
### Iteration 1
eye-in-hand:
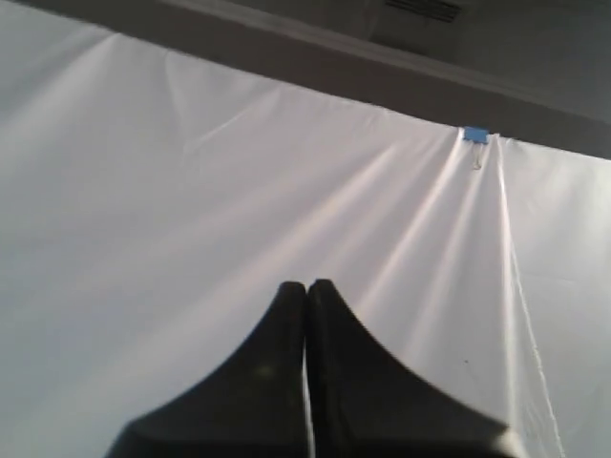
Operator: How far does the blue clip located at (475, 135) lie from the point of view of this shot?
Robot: 89.9 centimetres
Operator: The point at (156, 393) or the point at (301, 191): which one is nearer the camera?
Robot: the point at (156, 393)

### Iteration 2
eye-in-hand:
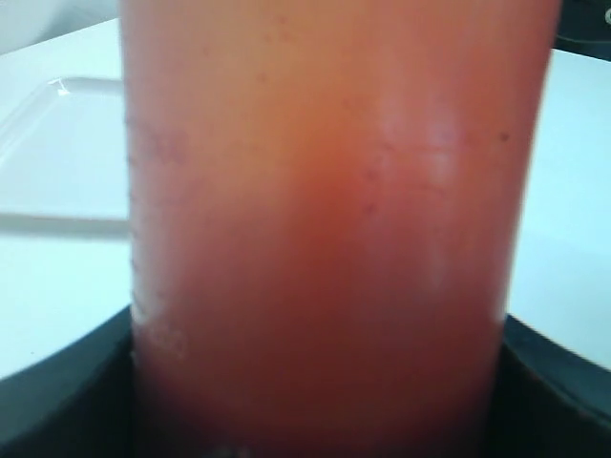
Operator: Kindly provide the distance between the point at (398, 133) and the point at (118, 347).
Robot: 6.1 centimetres
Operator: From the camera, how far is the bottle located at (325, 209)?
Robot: 6.6 centimetres
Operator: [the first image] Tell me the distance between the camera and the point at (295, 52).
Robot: 209.7 centimetres
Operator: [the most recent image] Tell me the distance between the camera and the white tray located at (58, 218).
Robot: 29.3 centimetres
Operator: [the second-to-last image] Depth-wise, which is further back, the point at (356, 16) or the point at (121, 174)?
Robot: the point at (356, 16)
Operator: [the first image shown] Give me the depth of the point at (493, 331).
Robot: 79.3 centimetres
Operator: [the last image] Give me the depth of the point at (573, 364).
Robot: 8.2 centimetres
